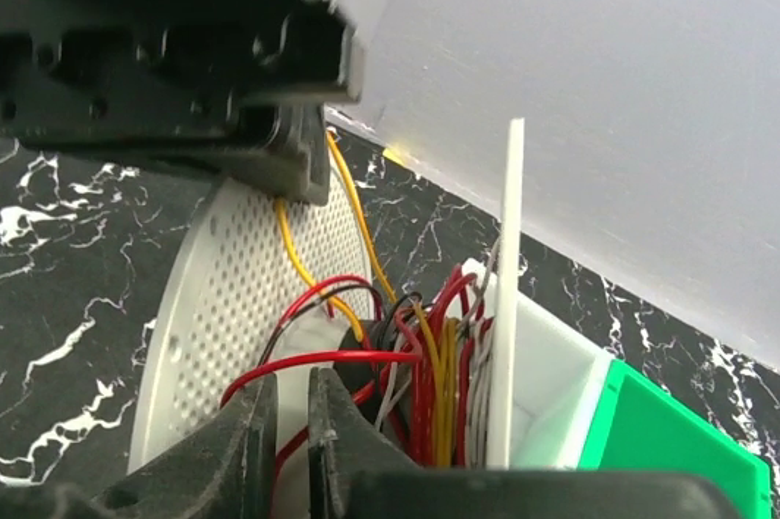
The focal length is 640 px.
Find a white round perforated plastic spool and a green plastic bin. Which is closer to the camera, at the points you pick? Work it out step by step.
White round perforated plastic spool: pixel (233, 282), depth ≈ 15.4 cm
Green plastic bin: pixel (648, 433), depth ≈ 43.7 cm
Depths: 15.4 < 43.7
Answer: white round perforated plastic spool
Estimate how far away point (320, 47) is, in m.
0.092
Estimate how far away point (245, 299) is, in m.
0.158
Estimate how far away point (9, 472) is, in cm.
31.6
